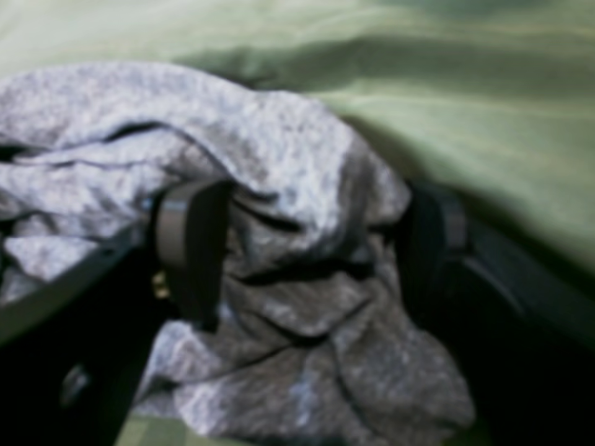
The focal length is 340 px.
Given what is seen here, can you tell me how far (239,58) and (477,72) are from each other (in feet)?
0.28

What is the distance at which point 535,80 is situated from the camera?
0.11 m

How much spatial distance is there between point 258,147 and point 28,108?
0.309 ft

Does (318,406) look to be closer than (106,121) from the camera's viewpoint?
Yes

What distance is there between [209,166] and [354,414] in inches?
3.16

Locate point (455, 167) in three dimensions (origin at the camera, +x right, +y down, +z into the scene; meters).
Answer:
(0.051, -0.018, 0.109)

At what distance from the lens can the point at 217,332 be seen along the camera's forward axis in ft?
0.31

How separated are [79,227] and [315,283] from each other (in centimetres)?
9.5

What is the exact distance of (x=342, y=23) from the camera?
121 millimetres

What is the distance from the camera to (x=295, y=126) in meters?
0.10

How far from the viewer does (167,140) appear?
10.8 centimetres

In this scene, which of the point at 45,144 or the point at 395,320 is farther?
the point at 45,144

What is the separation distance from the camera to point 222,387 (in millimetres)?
89

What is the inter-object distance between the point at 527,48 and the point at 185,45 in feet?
0.41

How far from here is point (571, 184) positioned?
97mm

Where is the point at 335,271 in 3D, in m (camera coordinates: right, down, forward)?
(0.011, 0.014, 0.096)

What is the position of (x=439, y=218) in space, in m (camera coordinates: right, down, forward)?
(0.033, -0.001, 0.077)

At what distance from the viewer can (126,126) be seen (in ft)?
0.38

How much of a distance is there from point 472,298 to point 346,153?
4.5 cm

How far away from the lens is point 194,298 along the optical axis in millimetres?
84

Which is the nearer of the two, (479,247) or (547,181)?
(479,247)
